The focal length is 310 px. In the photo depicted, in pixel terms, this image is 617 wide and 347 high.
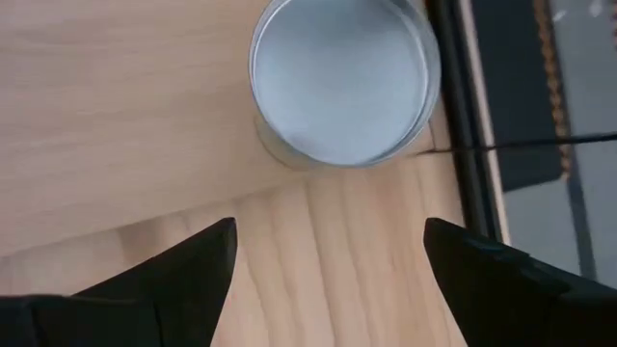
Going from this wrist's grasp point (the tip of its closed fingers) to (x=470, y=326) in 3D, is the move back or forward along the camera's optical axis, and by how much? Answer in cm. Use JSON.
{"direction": "back", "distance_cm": 2.6}

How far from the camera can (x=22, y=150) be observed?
7.18 inches

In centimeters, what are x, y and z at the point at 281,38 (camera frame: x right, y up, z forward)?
(-0.8, 4.8, 10.9)

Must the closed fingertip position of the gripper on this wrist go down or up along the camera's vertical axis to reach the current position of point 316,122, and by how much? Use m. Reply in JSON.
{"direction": "up", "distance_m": 0.037}

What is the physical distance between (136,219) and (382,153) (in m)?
0.157

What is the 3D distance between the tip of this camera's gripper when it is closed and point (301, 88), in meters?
0.051

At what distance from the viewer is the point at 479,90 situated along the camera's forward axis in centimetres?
25.6

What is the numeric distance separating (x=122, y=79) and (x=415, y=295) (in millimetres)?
273

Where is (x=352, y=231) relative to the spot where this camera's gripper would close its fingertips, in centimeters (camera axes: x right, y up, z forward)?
(2.8, -2.8, 14.8)

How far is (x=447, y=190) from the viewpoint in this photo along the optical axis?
0.269m

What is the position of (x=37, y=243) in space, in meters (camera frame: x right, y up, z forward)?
(-0.159, -0.040, 0.184)

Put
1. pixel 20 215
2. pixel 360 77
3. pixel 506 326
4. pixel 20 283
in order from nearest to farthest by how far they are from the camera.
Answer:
pixel 506 326 → pixel 360 77 → pixel 20 215 → pixel 20 283

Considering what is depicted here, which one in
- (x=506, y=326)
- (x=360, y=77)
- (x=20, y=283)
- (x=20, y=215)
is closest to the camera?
(x=506, y=326)

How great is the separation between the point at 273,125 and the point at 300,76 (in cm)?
2.0

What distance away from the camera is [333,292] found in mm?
255

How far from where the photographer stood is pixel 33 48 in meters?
0.182

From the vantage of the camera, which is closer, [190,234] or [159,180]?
[159,180]

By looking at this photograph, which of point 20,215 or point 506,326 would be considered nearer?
point 506,326

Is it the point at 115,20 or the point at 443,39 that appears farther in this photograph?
the point at 443,39

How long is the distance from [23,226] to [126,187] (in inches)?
2.42

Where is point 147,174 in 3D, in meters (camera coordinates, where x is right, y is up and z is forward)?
(-0.097, 0.000, 0.193)

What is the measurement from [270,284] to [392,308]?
0.106 meters

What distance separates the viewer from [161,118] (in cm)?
19.3

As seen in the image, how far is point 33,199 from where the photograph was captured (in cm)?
18.4

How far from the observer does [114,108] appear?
0.621 ft

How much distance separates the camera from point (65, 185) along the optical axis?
0.186 m

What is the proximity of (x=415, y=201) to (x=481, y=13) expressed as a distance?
0.169 m
